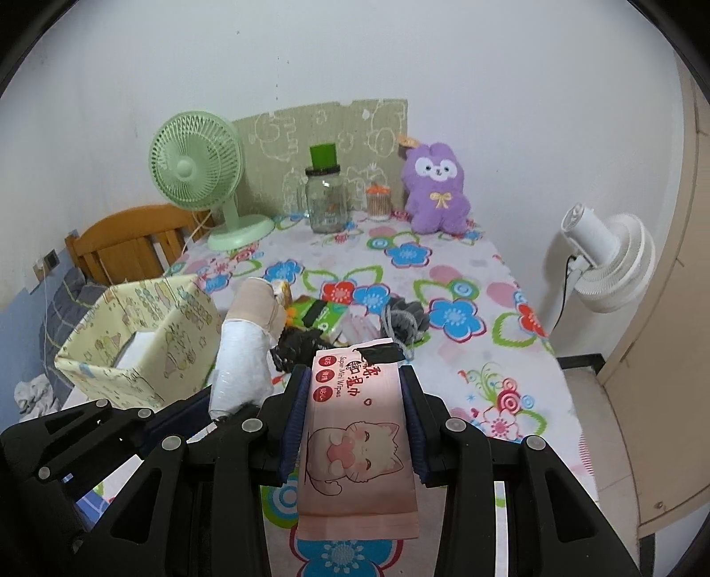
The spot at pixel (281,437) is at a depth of 0.073 m.
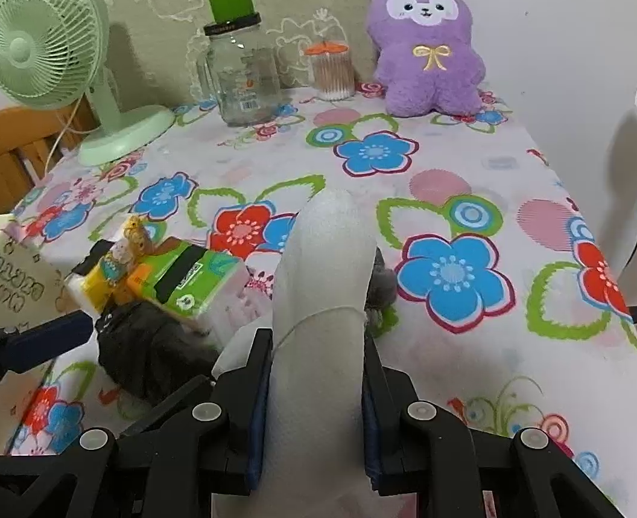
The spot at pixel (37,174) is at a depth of 0.682 m.
